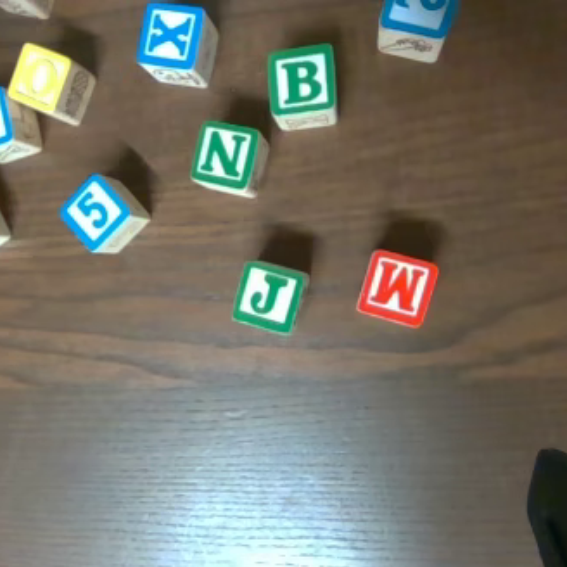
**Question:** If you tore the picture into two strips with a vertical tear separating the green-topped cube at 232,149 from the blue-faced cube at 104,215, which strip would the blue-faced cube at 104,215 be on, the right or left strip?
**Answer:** Left

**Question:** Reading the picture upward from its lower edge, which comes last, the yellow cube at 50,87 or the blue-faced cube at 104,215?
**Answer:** The yellow cube

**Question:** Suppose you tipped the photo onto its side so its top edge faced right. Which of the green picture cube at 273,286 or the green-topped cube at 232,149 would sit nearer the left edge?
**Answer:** The green picture cube

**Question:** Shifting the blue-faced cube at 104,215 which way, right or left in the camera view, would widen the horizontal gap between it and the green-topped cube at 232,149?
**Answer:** Left

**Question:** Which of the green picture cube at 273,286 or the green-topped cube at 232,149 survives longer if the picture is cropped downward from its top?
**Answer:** The green picture cube

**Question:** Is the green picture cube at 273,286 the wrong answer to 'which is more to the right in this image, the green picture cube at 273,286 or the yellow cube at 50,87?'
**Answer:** No

